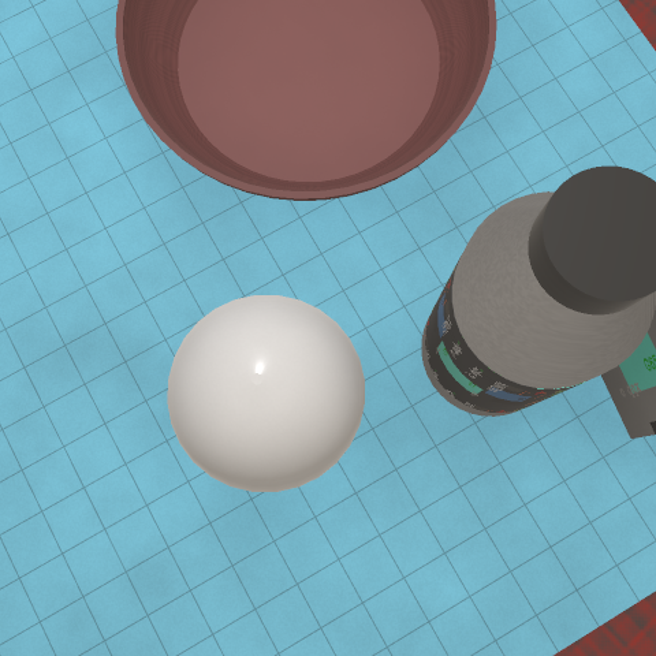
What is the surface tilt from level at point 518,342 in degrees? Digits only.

65

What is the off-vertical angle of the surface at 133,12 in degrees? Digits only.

19

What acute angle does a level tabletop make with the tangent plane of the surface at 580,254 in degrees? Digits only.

0

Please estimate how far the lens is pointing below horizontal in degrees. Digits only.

78

